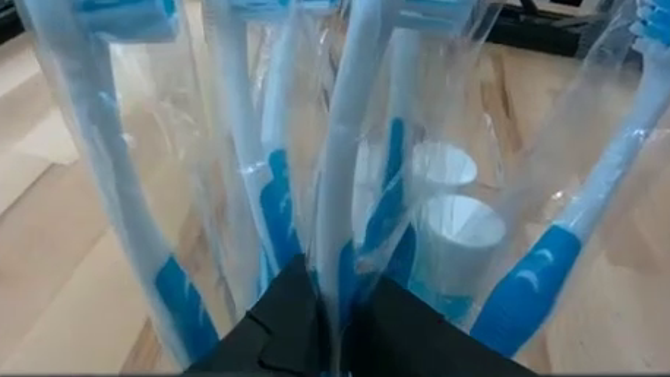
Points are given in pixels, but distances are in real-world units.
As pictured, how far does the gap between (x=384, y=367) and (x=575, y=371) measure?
0.22 meters

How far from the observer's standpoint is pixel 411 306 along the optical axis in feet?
0.27

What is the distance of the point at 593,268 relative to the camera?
1.065 feet

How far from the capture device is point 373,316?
0.259 feet

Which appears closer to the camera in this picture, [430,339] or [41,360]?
[430,339]

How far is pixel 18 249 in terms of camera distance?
0.25m

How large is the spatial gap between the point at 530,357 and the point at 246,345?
227mm

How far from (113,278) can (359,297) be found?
0.20m

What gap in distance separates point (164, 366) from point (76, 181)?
0.16 metres

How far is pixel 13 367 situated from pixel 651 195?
0.47 meters

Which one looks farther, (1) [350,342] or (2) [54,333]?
(2) [54,333]

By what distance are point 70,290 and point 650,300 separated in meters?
0.34

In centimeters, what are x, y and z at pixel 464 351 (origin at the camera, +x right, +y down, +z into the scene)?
(1.7, 2.2, 6.6)

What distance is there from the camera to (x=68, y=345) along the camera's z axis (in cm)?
20.7

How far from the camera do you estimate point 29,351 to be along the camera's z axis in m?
0.20

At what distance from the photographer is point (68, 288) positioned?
232 mm

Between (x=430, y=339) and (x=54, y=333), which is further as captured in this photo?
(x=54, y=333)

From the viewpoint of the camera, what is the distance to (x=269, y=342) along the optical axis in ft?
0.21

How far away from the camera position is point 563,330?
27.1cm

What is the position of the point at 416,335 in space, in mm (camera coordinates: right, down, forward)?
(12, 21, 70)

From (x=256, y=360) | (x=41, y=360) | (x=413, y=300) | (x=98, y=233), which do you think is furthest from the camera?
(x=98, y=233)

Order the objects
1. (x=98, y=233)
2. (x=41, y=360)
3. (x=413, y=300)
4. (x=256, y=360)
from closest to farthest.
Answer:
(x=256, y=360)
(x=413, y=300)
(x=41, y=360)
(x=98, y=233)

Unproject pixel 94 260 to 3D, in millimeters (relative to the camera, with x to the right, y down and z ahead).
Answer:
(-134, 40, 250)
